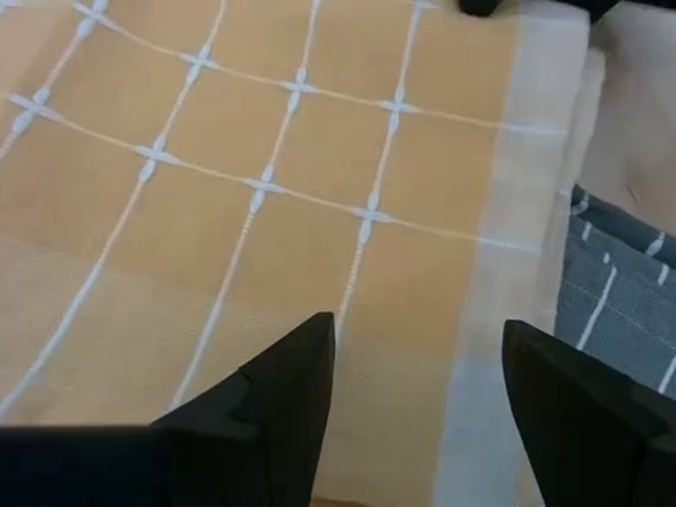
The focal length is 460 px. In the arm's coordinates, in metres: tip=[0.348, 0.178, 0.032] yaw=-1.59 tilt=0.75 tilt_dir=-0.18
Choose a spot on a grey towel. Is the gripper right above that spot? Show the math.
Grey towel: at (671, 324)
Where the gripper would land: (404, 347)
Offset right in the image: about 0.097 m
Offset up in the image: about 0.013 m
Image right, in the arm's axes = (cos(yaw), sin(yaw)) = (cos(-1.59), sin(-1.59)) = (-0.019, -1.000)
Image up, in the arm's axes = (-sin(yaw), cos(yaw)) = (1.000, -0.019)
Move = offset right * image right + offset up * image up = 0.097 * (-0.019, -1.000) + 0.013 * (1.000, -0.019) = (0.011, -0.097) m
Target = tip + move = (0.348, 0.178) + (0.011, -0.097) = (0.359, 0.081) m
Length of the move = sqrt(0.011^2 + (-0.097)^2) = 0.098 m
Lined up (within 0.02 m)? 0.098 >= 0.02, so no
